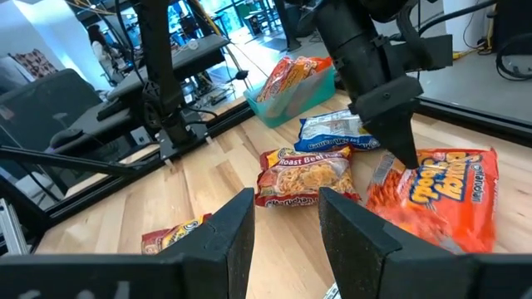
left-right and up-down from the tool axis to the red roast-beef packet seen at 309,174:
right: 5 centimetres, down: 9 centimetres
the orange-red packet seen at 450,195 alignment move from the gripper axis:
right: 16 centimetres, down: 7 centimetres
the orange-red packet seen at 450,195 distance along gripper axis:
12 centimetres
